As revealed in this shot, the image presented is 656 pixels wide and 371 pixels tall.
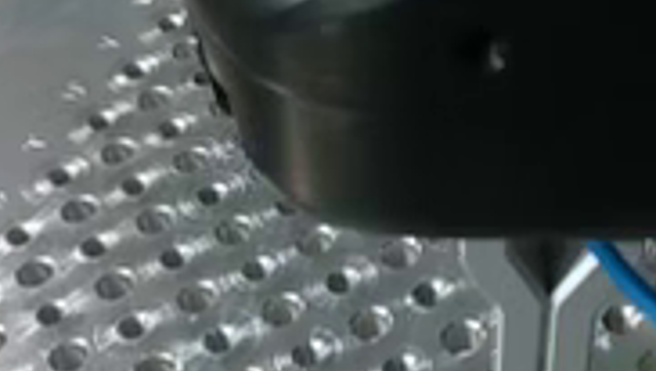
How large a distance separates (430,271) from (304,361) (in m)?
0.033

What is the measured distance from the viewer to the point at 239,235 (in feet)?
0.833

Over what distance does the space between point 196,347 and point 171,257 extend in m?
0.029

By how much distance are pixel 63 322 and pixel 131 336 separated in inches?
0.64

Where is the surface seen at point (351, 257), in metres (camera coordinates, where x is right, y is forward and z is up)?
(0.005, 0.239, -0.016)

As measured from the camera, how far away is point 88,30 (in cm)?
32.2

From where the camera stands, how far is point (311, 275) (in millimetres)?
238

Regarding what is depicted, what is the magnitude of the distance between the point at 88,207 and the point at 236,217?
0.038m

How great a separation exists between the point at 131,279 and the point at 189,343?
0.085 ft

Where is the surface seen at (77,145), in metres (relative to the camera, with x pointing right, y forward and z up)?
(-0.062, 0.286, 0.009)

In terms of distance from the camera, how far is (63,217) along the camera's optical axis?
26.8cm

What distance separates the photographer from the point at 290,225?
0.250 m

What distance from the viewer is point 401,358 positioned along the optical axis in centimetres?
21.7

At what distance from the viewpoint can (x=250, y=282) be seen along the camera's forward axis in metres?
0.240

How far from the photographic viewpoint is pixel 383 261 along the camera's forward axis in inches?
9.33

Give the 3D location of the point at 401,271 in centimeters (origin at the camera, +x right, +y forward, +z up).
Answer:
(1.6, 23.3, -1.8)

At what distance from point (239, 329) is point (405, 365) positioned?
3.7 centimetres

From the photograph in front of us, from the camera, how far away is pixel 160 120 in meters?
0.286
